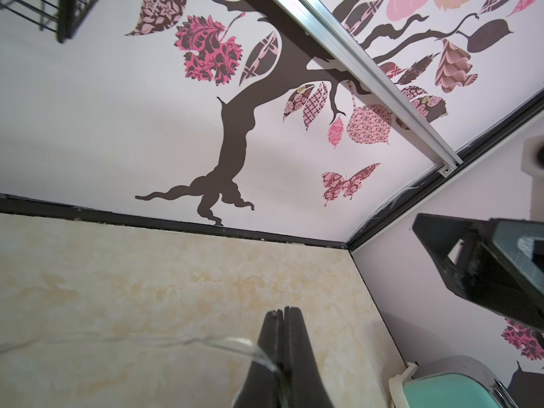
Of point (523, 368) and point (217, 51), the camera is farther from point (523, 368).
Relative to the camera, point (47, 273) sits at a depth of 31.4 centimeters.
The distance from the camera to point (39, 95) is 27.8 centimeters.
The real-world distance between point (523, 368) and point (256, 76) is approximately 83.1 centimeters.
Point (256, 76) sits 34.1 centimeters from the camera.
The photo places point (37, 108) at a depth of 28.8 centimeters.
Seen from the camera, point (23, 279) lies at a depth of 29.9 centimeters.
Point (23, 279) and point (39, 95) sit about 21.3 centimeters from each other.
